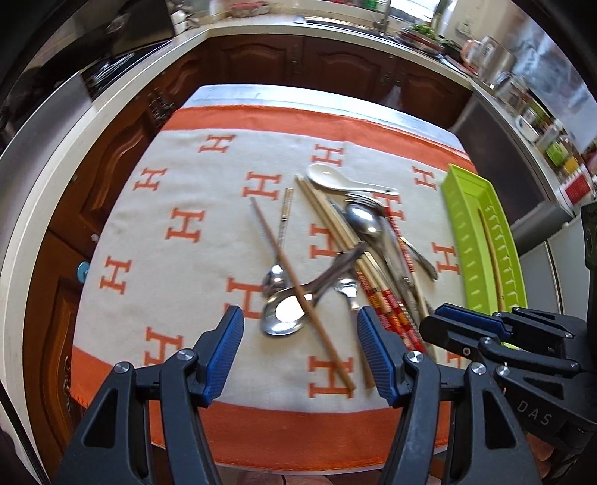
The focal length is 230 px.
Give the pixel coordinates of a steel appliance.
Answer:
(522,157)

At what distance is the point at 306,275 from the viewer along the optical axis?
0.800 ft

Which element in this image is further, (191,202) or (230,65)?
(230,65)

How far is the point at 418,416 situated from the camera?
0.153 ft

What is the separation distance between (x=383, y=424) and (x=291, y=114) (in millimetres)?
484

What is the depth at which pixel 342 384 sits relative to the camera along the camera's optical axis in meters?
0.20

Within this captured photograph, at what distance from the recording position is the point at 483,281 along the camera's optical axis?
220 millimetres

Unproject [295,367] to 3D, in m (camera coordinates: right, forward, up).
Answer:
(-0.002, 0.203, -0.111)

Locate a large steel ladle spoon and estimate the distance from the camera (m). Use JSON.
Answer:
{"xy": [286, 312], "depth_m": 0.220}

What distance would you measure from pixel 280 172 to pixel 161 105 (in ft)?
1.46

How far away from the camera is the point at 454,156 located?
389 mm

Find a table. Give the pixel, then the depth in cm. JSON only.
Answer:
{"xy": [231, 91], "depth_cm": 39.8}

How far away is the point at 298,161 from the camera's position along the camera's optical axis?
1.026 ft

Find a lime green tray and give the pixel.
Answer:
(481, 239)

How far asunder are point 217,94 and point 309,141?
262 mm

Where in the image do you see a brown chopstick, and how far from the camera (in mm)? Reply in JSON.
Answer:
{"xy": [295, 280], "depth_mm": 231}

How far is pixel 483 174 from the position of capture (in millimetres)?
631

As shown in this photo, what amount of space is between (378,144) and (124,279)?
43.8 centimetres

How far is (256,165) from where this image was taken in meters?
0.30

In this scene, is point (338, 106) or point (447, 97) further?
point (447, 97)

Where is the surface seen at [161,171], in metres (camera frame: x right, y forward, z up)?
(-0.204, 0.284, 0.122)

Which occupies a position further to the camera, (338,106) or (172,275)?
(338,106)

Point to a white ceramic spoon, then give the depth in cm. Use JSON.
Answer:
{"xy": [336, 180], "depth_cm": 29.7}
